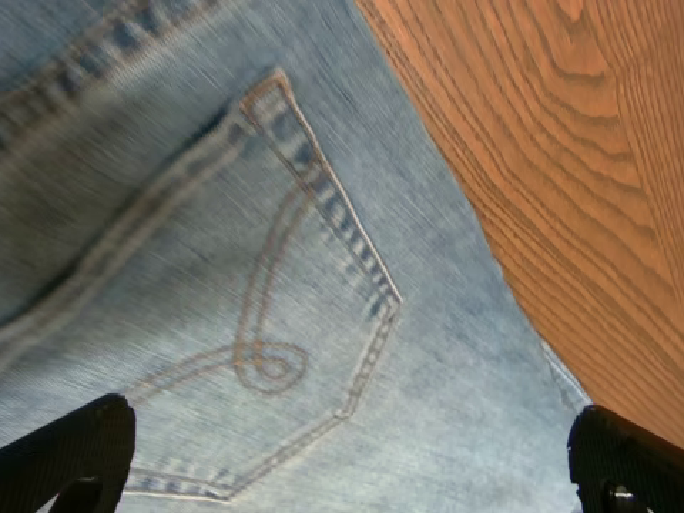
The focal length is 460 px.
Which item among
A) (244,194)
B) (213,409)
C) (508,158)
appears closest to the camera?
(244,194)

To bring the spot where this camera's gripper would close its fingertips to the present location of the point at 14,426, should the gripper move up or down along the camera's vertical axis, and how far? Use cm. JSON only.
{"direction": "down", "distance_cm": 2.2}

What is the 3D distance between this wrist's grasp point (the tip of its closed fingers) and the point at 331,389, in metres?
0.128

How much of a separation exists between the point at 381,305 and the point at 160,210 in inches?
4.18

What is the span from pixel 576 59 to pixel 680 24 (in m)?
0.079

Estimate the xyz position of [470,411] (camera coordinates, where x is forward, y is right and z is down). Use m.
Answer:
(0.284, 0.080, 0.096)

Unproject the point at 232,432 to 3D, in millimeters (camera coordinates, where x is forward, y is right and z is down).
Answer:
(200, -47, 76)

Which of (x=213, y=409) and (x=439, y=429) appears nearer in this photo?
(x=213, y=409)

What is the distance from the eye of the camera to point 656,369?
40.9cm

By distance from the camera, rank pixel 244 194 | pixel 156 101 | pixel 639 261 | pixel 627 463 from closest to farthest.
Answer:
pixel 627 463
pixel 156 101
pixel 244 194
pixel 639 261

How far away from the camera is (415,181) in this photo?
0.193 metres

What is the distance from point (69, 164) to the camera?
0.130 meters

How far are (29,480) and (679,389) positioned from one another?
1.859 ft

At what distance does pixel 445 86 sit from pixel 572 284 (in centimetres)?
16.8

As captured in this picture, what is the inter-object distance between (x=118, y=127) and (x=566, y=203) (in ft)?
0.720

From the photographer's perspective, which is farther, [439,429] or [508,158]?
[439,429]

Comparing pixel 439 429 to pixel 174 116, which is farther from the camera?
pixel 439 429

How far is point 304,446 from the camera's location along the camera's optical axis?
225mm

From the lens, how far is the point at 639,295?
33.4 cm

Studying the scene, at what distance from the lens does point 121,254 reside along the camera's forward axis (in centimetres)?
14.8

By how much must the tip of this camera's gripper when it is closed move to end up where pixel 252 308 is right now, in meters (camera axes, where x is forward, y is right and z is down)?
(0.085, -0.036, -0.014)

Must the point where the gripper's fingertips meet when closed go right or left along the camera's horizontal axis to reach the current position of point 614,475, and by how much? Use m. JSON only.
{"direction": "right", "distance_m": 0.046}

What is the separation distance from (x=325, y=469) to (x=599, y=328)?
8.64 inches

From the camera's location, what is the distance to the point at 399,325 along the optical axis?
22.4 cm

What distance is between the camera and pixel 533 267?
0.845 feet

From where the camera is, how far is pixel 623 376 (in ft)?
1.249

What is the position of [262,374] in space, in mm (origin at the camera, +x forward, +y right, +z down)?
(195, -33, 49)
